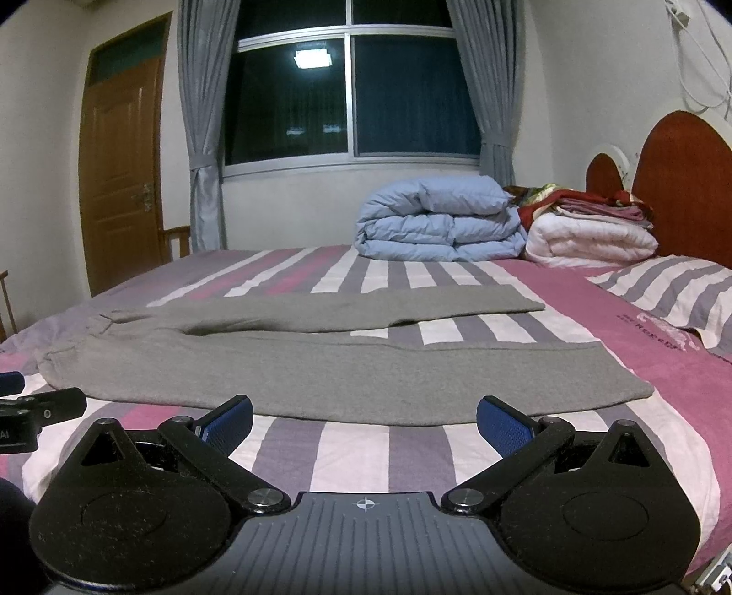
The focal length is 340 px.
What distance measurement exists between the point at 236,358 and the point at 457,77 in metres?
2.09

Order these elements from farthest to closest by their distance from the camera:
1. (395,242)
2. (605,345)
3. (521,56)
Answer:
(521,56), (395,242), (605,345)

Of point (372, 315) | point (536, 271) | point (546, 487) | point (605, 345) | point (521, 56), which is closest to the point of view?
point (546, 487)

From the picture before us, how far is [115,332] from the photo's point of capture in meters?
0.49

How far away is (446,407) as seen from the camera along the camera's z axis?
0.30 meters

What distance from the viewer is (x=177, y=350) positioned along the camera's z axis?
438 mm

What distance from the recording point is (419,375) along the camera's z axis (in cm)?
36.3

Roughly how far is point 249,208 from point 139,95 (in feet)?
4.05

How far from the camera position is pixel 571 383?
1.055 ft

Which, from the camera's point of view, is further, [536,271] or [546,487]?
[536,271]

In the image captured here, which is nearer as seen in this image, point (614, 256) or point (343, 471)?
point (343, 471)

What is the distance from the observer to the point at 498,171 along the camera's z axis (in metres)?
1.68

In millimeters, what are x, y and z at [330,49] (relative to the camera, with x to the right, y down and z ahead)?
(-223, -1637, 1606)

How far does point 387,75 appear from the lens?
5.462ft

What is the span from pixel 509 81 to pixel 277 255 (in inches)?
64.70

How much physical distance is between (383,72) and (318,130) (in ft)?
1.78

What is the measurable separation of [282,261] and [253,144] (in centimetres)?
115.7

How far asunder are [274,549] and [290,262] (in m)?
1.09

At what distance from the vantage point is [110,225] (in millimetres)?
1807

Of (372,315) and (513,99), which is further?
(513,99)

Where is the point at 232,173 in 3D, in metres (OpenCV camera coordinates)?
(-0.810, -0.870, 1.823)

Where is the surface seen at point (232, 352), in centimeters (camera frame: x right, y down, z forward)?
(-17.8, 4.7, 42.7)

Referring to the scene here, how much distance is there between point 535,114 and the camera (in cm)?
164.2
